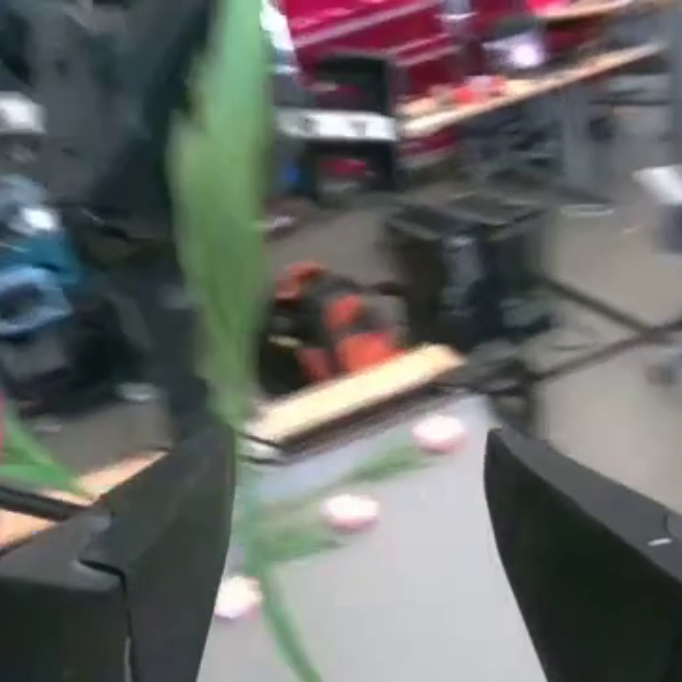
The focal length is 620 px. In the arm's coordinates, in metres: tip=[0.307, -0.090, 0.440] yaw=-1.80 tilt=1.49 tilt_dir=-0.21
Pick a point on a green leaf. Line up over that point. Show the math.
Green leaf: pixel (226, 190)
Where the gripper would land: below the picture
Gap right in the picture ≈ -0.018 m
Gap up in the picture ≈ 0.056 m
Picture right, in the arm's axes = (cos(yaw), sin(yaw)) = (cos(-1.80), sin(-1.80)) = (-0.227, -0.974)
Picture up, in the arm's axes = (-sin(yaw), cos(yaw)) = (0.974, -0.227)
Move = gap right × picture right + gap up × picture up = -0.018 × (-0.227, -0.974) + 0.056 × (0.974, -0.227) = (0.059, 0.005) m
Goal = tip + move = (0.307, -0.090) + (0.059, 0.005) = (0.366, -0.085) m
Distance to move = √(0.059² + 0.005²) = 0.059 m
Lined up before the move (within 0.02 m)? 0.059 ≥ 0.02, so no
